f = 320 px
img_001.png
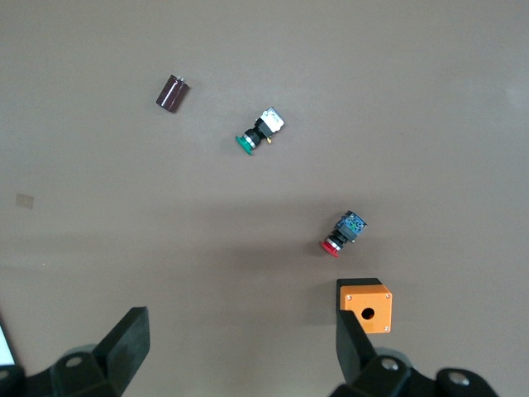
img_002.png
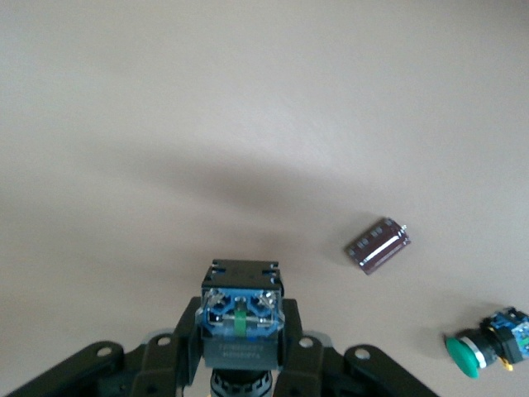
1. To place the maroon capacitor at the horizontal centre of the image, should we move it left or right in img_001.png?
right
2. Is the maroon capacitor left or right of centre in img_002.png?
right
